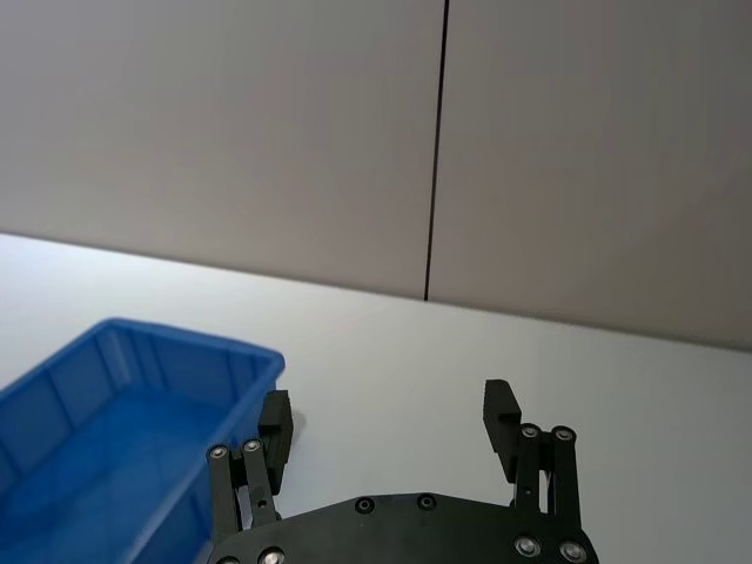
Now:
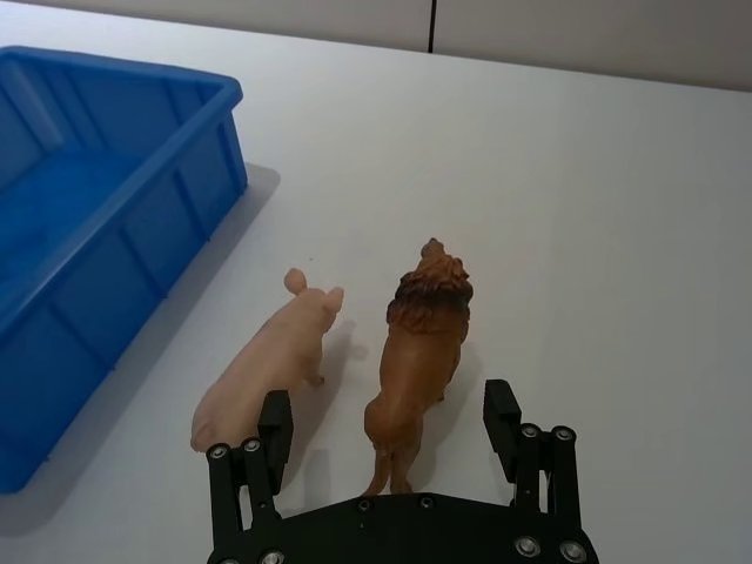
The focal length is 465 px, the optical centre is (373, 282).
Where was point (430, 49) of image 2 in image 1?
[426, 297]
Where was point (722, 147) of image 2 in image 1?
[664, 395]
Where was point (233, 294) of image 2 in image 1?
hidden
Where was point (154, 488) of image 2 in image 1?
out of view
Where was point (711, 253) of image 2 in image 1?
[663, 501]
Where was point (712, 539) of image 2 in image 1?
out of view
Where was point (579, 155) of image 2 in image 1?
[549, 402]
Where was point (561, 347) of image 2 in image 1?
out of view
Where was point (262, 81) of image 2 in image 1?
[292, 325]
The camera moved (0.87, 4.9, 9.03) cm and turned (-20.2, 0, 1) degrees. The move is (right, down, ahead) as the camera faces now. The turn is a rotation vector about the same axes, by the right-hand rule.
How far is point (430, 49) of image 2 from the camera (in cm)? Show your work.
Match in image 1: (426, 297)
Lens distortion: small
With the camera's turn undone = (426, 297) rotated by (20.2, 0, -1) degrees = (428, 127)
Shift in y = 127 - 49 = 78 px
Pixels from centre = 127 - 282 = -155 px
Depth = (focal length · move down - pixels from centre · move ahead) / shift = (465 · 4.9 - (-155) · 9.03) / 78 = (2278.5 - (-1399.65)) / 78 = 3678.15 / 78 = 47.2 cm
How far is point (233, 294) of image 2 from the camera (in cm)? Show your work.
Match in image 1: hidden, so can't triangulate
Estimated depth ≈ 26.2 cm
